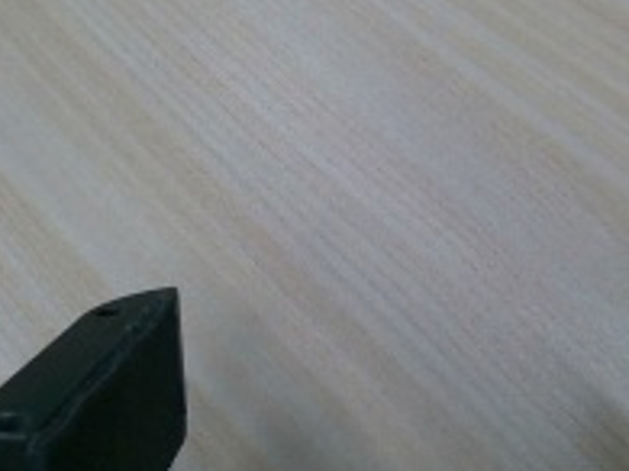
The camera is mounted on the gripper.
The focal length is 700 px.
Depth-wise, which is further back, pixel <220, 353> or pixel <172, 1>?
pixel <172, 1>
